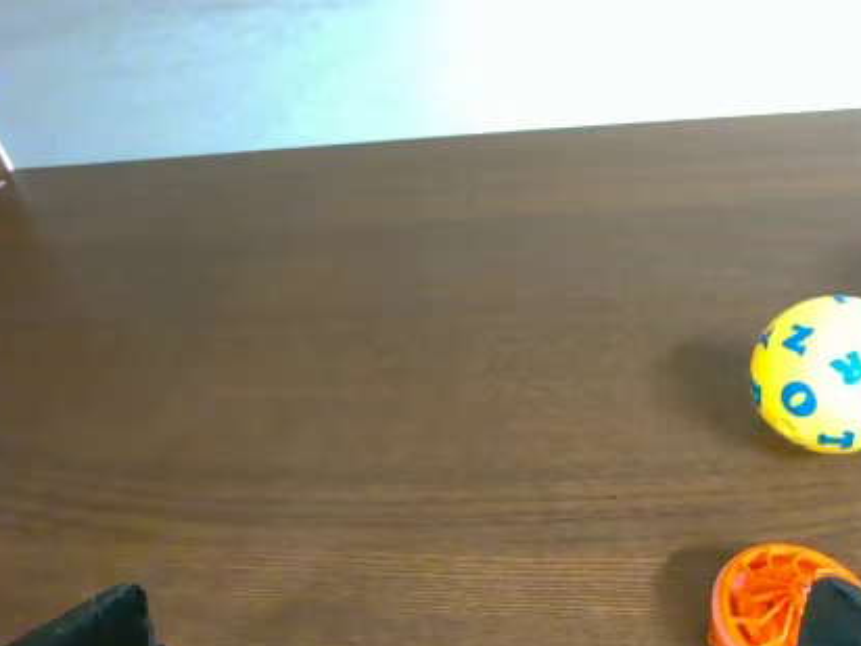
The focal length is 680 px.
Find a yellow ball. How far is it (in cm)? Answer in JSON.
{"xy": [839, 354], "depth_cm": 25.5}
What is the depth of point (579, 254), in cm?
43.4
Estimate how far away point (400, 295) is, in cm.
42.1
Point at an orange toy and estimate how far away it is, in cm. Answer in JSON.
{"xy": [768, 575], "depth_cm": 22.8}
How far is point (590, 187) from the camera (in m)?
0.501
